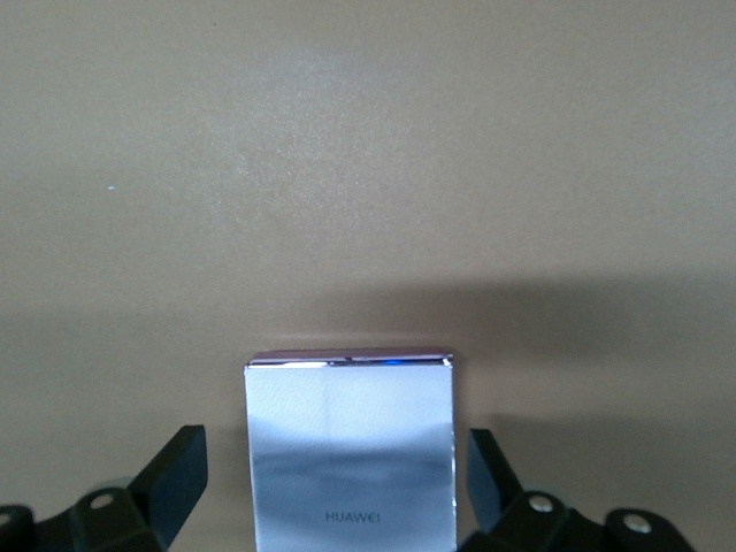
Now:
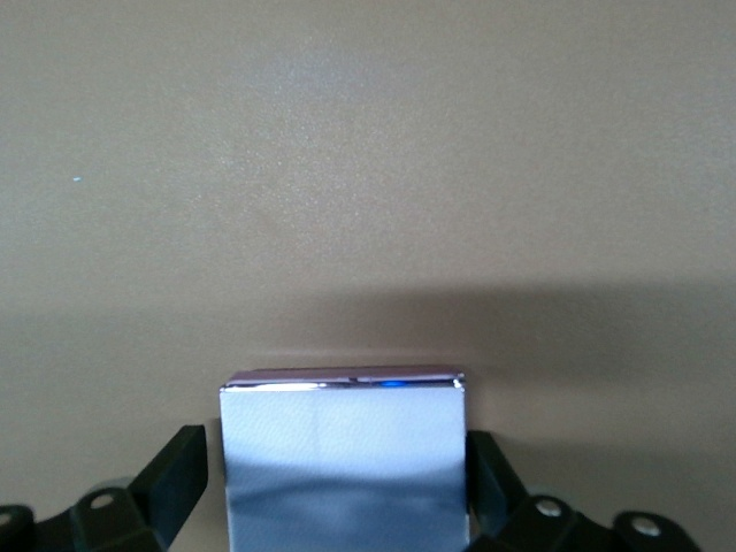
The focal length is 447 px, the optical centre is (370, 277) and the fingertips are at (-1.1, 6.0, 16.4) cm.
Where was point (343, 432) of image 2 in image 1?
[349, 403]
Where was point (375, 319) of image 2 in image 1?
[373, 307]
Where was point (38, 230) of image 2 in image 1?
[77, 233]
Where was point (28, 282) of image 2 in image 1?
[69, 278]
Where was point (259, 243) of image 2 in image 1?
[272, 242]
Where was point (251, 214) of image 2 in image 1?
[265, 217]
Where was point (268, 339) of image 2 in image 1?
[281, 326]
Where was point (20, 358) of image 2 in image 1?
[62, 344]
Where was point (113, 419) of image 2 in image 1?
[145, 397]
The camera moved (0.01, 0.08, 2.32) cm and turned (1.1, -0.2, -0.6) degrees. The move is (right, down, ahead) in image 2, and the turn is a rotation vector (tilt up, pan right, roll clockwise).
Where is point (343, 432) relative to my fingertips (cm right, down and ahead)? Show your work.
Match in image 1: (349, 403)
Lens distortion: small
Without the rotation = (349, 403) rotated by (-1.1, 0.2, 0.6) degrees = (349, 412)
Shift in y = 412 - 432 = -20 px
Pixels from centre = 412 - 277 = 135 px
Depth = (focal length * move down - pixels from centre * move ahead) / shift = (447 * 0.08 - 135 * 2.32) / (-20) = (35.76 - 313.2) / (-20) = -277.44 / (-20) = 13.9 cm
Right of the camera = (x - centre x) * depth / focal length = (343 - 370) * 13.9 / 447 = -0.8 cm
Down from the camera = (y - centre y) * depth / focal length = (432 - 277) * 13.9 / 447 = 4.8 cm
Offset = (right, down, depth) - fingertips = (-0.8, 4.8, 13.9) - (-1.1, 6.0, 16.4) = (0.3, -1.2, -2.5) cm
Between the fingers? maybe
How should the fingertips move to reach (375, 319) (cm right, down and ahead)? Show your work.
Match in image 1: (373, 307)
Lens distortion: small
Without the rotation = (373, 307) rotated by (-1.1, 0.2, 0.6) degrees = (374, 316)
Shift in y = 316 - 319 = -3 px, too small to triangulate
Depth ~ 14.6 cm
Right of the camera = (x - centre x) * depth / focal length = (375 - 370) * 14.6 / 447 = 0.2 cm
Down from the camera = (y - centre y) * depth / focal length = (319 - 277) * 14.6 / 447 = 1.4 cm
Offset = (right, down, depth) - fingertips = (0.2, 1.4, 14.6) - (-1.1, 6.0, 16.4) = (1.3, -4.6, -1.8) cm
Between the fingers? no
